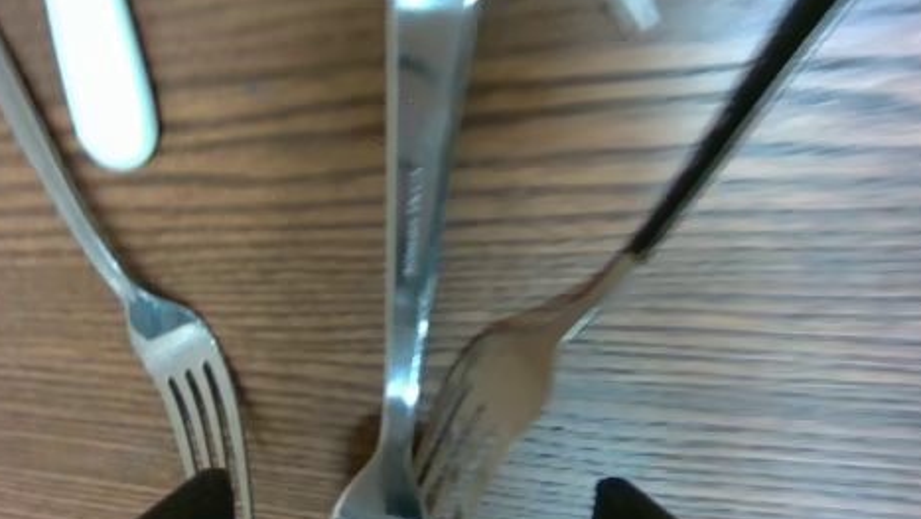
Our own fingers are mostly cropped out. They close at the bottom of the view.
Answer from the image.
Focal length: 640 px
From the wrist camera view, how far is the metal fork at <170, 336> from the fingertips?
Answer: approximately 3.9in
